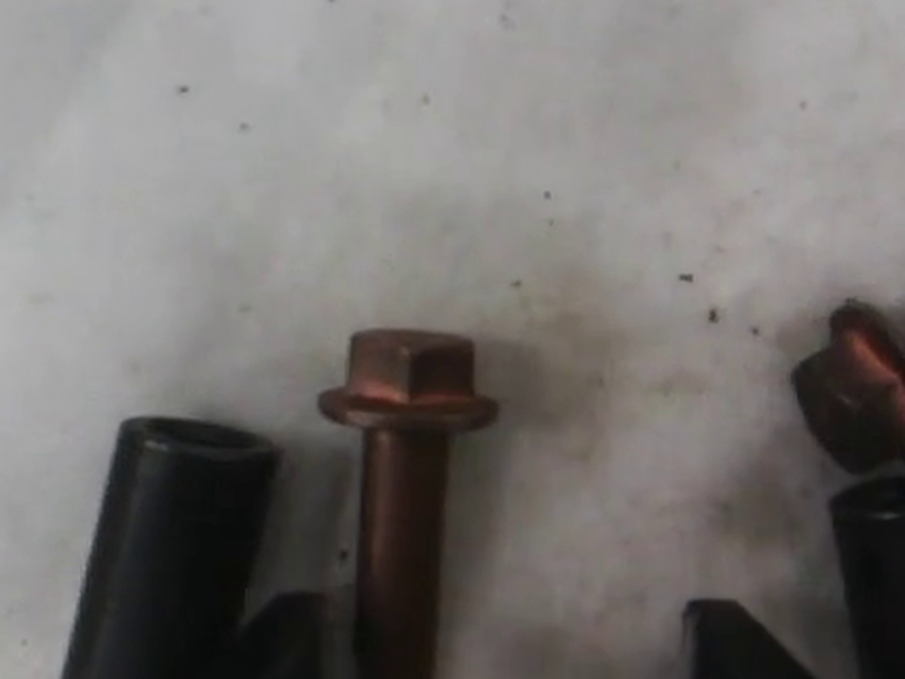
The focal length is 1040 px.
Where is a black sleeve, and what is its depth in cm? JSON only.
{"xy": [168, 572], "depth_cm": 11.1}
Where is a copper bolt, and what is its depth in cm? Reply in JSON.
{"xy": [407, 612], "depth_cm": 11.4}
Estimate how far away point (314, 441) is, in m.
0.124
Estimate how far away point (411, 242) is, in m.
0.122
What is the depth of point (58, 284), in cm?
12.3
